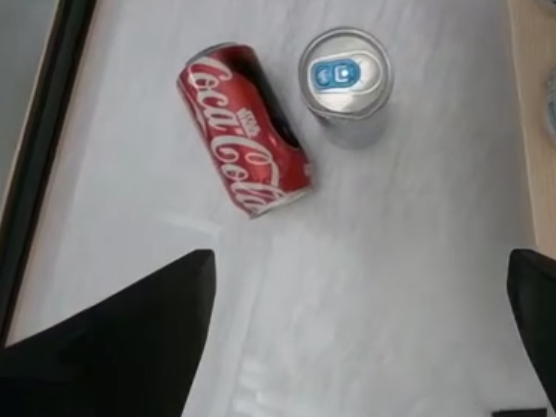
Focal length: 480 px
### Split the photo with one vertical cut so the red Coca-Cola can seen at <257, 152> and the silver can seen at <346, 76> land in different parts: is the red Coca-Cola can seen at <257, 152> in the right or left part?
Left

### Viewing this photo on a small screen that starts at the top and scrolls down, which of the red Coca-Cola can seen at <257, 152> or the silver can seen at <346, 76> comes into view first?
The silver can

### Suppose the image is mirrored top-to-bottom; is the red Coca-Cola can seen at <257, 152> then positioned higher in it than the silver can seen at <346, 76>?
Yes

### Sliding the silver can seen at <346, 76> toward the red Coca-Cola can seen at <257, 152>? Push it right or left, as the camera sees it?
Left

